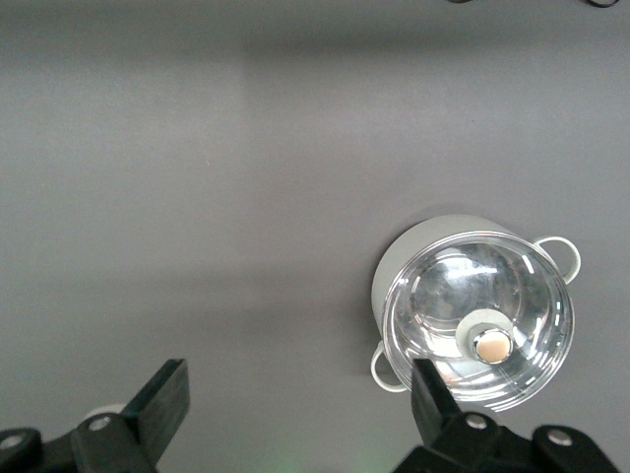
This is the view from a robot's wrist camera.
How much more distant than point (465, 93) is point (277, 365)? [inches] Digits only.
3.9
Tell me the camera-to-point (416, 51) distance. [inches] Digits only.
21.5
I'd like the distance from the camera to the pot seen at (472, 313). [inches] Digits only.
17.8
